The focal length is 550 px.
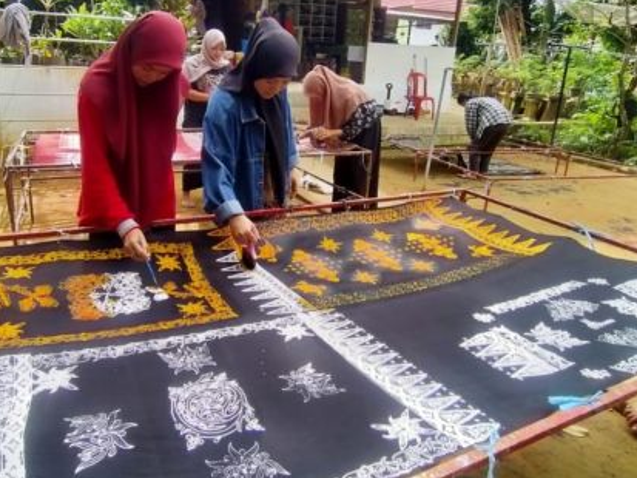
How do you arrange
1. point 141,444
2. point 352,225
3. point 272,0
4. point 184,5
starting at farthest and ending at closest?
point 272,0, point 184,5, point 352,225, point 141,444

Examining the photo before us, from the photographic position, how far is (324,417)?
1154 millimetres

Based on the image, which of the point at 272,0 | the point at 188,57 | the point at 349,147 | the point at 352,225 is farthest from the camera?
the point at 272,0

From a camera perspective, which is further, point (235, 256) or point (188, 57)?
point (188, 57)

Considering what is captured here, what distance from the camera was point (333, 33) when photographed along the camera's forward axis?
9.59 metres

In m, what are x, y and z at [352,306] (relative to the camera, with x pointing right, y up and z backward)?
(0.10, -0.20, -1.65)

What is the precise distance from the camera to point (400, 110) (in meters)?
8.83

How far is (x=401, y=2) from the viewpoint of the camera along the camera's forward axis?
51.8 ft

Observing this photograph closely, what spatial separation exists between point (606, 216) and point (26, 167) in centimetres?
494

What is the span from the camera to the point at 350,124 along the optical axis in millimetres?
3998

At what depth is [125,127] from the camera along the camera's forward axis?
5.49ft

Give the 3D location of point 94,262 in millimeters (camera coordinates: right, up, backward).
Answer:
(-703, -75, -1673)

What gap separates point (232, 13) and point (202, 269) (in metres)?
9.12

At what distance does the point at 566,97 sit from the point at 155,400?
31.0 feet

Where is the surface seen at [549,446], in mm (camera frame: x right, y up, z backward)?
(905, -817, -2228)

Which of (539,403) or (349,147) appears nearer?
(539,403)

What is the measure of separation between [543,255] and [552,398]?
0.95 m

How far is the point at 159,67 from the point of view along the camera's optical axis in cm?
162

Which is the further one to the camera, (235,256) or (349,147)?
(349,147)

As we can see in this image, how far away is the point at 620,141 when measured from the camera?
25.0 feet

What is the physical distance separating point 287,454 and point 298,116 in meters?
6.76

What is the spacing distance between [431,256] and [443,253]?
0.19ft

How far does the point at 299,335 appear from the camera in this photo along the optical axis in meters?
1.46
